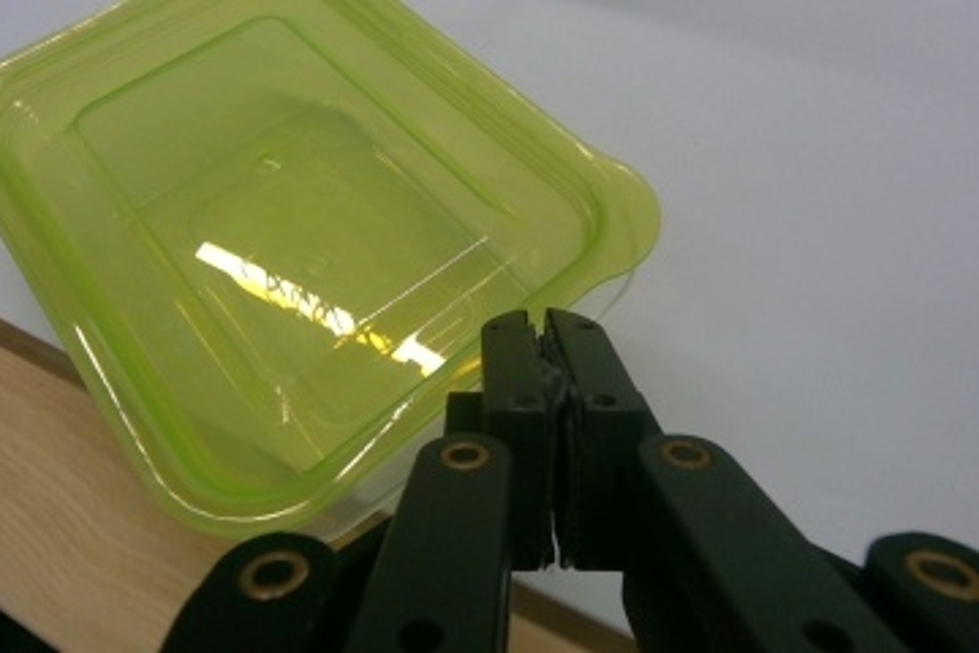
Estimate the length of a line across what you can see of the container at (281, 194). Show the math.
Real size: about 16.5 cm
Edge pixels: (84, 380), (444, 40)
Size in the image = sqrt((444 - 84)^2 + (380 - 40)^2) = 495 px
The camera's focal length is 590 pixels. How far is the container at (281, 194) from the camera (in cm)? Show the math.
Depth = focal length * real size / size in the image = 590 * 16.5 / 495 = 19.7 cm
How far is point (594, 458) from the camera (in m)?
0.077
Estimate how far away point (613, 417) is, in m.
0.076
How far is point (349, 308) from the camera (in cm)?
17.9
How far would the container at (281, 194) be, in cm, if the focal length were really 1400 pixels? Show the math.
Depth = focal length * real size / size in the image = 1400 * 16.5 / 495 = 46.7 cm
